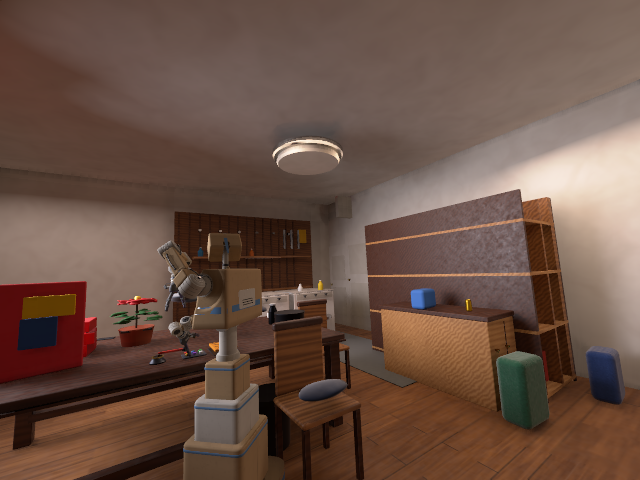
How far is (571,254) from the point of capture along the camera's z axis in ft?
10.344

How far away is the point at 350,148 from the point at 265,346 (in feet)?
9.975

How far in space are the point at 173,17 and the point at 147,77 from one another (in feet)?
2.509

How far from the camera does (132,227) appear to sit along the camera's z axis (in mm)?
4937

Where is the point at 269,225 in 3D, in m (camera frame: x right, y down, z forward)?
(-1.132, -0.325, 6.076)

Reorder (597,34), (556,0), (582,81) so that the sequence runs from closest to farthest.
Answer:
(556,0) < (597,34) < (582,81)

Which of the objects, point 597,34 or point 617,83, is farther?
point 617,83

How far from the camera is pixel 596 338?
2962 mm

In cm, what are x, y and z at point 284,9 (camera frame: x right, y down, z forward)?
(-24.3, -157.5, 185.2)

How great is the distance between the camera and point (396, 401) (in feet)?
8.805

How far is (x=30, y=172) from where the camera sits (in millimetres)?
4295

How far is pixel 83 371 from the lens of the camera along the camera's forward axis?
169.0 cm

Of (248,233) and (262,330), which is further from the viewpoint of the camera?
(248,233)

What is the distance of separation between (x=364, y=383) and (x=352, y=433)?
0.986 m

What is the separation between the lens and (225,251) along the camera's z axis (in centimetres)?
158.1

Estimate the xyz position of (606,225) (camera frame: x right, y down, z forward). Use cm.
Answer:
(308.6, -15.6, 291.9)

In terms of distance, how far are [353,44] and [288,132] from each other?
1.487 meters

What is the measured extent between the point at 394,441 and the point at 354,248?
441.7 cm

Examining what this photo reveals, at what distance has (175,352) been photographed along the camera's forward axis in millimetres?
2026

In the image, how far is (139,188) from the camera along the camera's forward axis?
506.9cm

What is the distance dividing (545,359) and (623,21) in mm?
3029

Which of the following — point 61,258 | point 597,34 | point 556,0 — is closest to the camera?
point 556,0
